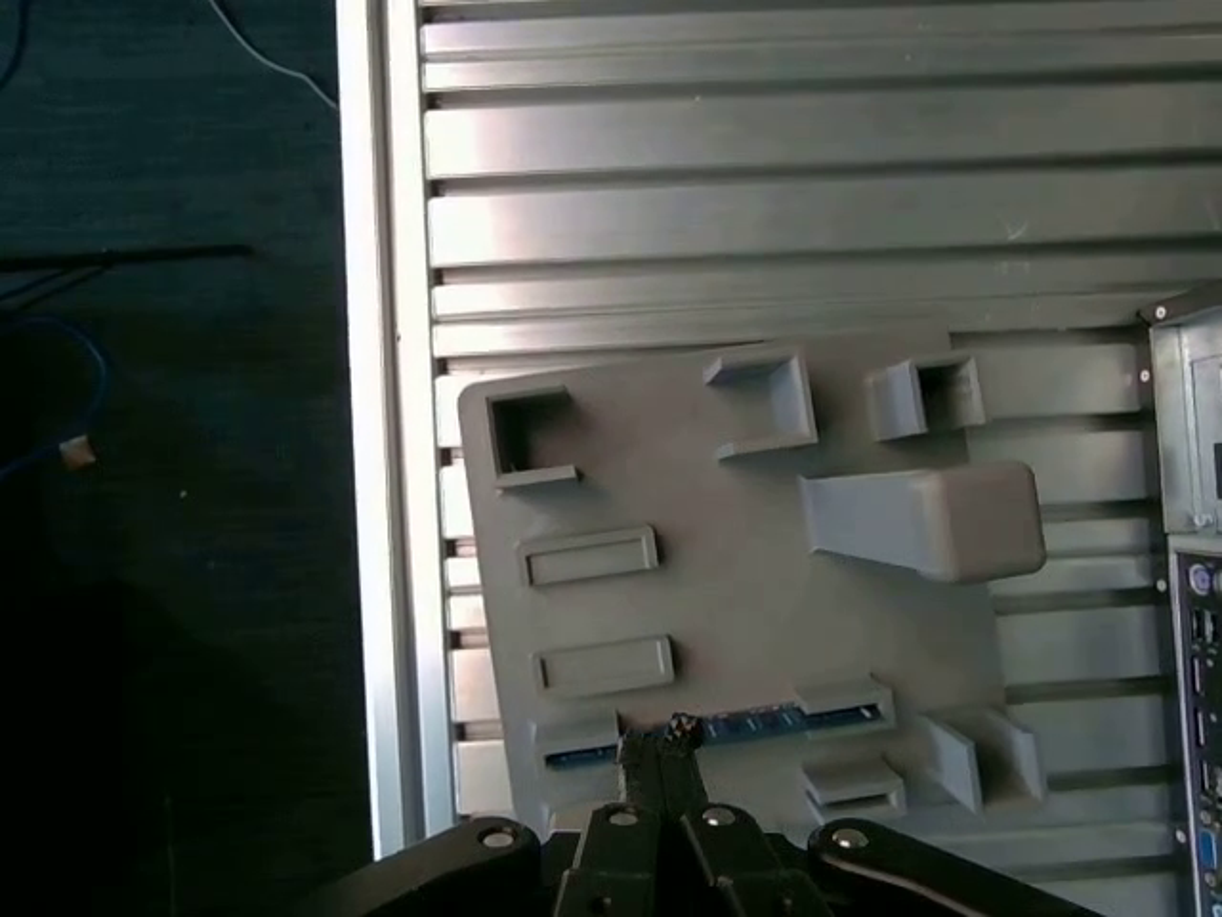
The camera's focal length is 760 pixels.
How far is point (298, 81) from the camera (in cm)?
118.4
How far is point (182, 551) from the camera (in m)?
1.15
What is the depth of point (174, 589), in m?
1.15
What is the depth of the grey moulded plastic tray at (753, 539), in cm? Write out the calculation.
Real size ≈ 20.9 cm
Edge pixels: (733, 347), (799, 834)
Apparent size = √((799 − 733)² + (834 − 347)²) = 491 px
Distance = focal length × real size / apparent size = 760 × 20.9 / 491 = 32.4 cm
